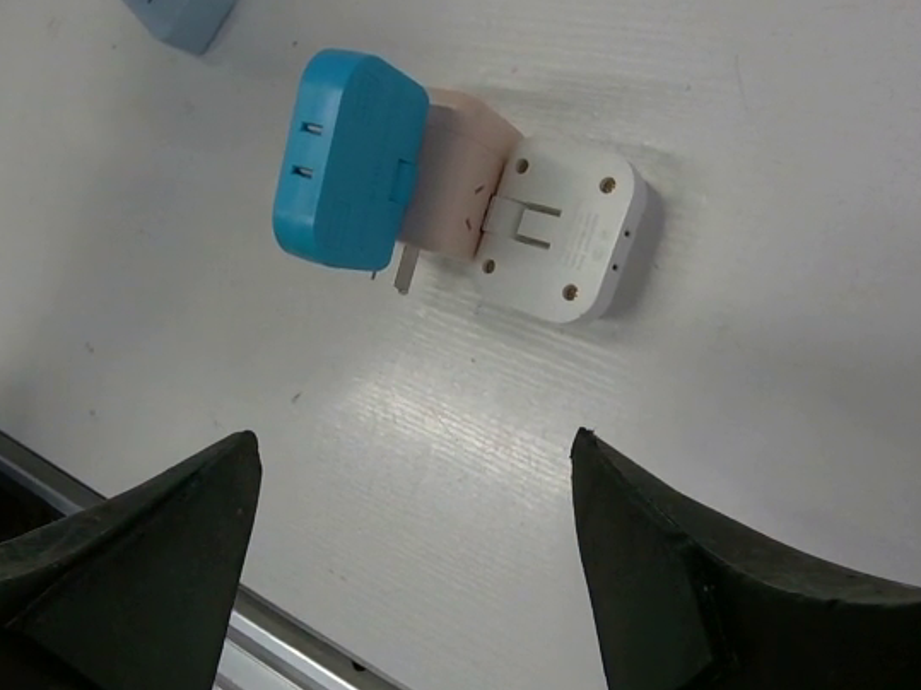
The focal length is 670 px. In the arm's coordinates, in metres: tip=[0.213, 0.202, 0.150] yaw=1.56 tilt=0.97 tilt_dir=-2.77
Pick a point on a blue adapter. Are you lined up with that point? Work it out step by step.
Blue adapter: pixel (347, 173)
Spot straight below the gripper: (593, 408)
Error right in the image ≈ -0.044 m
Error up in the image ≈ 0.076 m
Image right, in the arm's axes = (cos(yaw), sin(yaw)) = (cos(1.56), sin(1.56)) = (0.011, 1.000)
Image up, in the arm's axes = (-sin(yaw), cos(yaw)) = (-1.000, 0.011)
Move = error right · image right + error up · image up = -0.044 · (0.011, 1.000) + 0.076 · (-1.000, 0.011) = (-0.076, -0.043) m
Target = tip + move = (0.213, 0.202) + (-0.076, -0.043) = (0.137, 0.159) m
Distance to move = √((-0.076)² + (-0.043)²) = 0.087 m
Lined up (within 0.02 m)? 0.087 ≥ 0.02, so no
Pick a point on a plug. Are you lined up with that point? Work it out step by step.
Plug: pixel (180, 0)
Spot straight below the gripper: (593, 408)
Error right in the image ≈ -0.201 m
Error up in the image ≈ 0.204 m
Image right, in the arm's axes = (cos(yaw), sin(yaw)) = (cos(1.56), sin(1.56)) = (0.011, 1.000)
Image up, in the arm's axes = (-sin(yaw), cos(yaw)) = (-1.000, 0.011)
Move = error right · image right + error up · image up = -0.201 · (0.011, 1.000) + 0.204 · (-1.000, 0.011) = (-0.206, -0.199) m
Target = tip + move = (0.213, 0.202) + (-0.206, -0.199) = (0.007, 0.003) m
Distance to move = √((-0.206)² + (-0.199)²) = 0.286 m
Lined up (within 0.02 m)? 0.286 ≥ 0.02, so no
